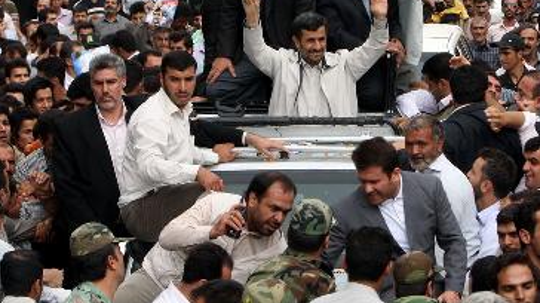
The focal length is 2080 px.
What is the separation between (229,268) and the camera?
8846mm

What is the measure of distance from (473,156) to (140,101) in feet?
6.26

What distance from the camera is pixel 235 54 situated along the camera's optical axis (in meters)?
12.6

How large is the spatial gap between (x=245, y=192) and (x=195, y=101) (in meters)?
2.58

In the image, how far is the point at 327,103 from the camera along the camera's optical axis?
11.9 metres

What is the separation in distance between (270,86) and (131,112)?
1187 mm

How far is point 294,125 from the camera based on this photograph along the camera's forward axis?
1141 cm

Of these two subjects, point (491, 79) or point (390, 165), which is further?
point (491, 79)

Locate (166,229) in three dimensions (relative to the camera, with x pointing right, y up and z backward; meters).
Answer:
(-0.47, -0.35, -9.52)

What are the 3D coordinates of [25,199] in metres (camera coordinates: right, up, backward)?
(-1.36, -0.27, -11.68)

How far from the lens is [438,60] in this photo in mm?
13257

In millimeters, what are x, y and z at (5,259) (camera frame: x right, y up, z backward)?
(-1158, -470, -9160)

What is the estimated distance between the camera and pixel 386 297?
9.44 metres

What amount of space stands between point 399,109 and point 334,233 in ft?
10.5

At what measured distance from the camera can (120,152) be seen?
1119cm

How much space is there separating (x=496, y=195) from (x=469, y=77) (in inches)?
58.1

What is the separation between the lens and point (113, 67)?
11206 millimetres

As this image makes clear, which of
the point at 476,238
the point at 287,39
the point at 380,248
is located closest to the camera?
the point at 380,248

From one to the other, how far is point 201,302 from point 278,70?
3760mm

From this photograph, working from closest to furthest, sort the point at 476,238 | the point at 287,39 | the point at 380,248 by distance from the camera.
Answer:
the point at 380,248, the point at 476,238, the point at 287,39

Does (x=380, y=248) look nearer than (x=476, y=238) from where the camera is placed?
Yes

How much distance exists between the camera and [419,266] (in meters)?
8.75

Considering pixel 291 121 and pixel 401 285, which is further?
pixel 291 121
